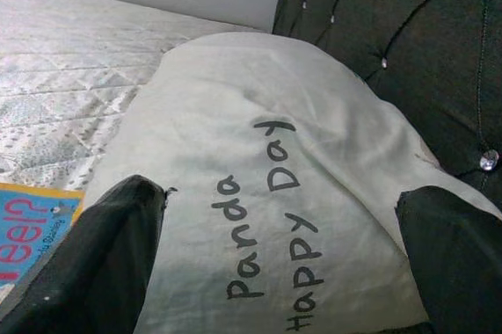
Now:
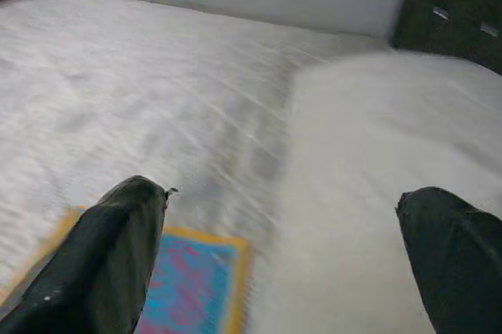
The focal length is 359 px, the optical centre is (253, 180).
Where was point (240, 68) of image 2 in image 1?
[113, 47]
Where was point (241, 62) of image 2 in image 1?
[115, 42]
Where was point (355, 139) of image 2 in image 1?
[171, 90]
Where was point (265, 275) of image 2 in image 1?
hidden
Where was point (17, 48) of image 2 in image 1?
out of view
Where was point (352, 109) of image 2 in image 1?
[180, 70]
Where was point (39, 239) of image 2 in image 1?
out of view
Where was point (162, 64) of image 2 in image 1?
[25, 40]
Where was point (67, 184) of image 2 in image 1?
out of view
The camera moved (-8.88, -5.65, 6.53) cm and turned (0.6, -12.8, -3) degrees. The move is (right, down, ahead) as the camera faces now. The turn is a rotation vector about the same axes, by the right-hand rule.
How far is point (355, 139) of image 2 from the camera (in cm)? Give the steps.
In image 1: (171, 90)
Lens distortion: small
With the camera's turn undone = (171, 90) rotated by (-0.6, 12.8, 3) degrees = (257, 94)
Parallax in x = 257 - 355 = -98 px
Pixels from centre = 257 - 253 = 4 px
Depth = (focal length * move right - pixels from centre * move ahead) / parallax = (359 * (-8.88) - 4 * 6.53) / (-98) = (-3187.92 - 26.12) / (-98) = -3214.04 / (-98) = 32.8 cm
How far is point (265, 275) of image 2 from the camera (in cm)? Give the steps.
In image 1: hidden, so can't triangulate
Estimated depth ≈ 34.5 cm
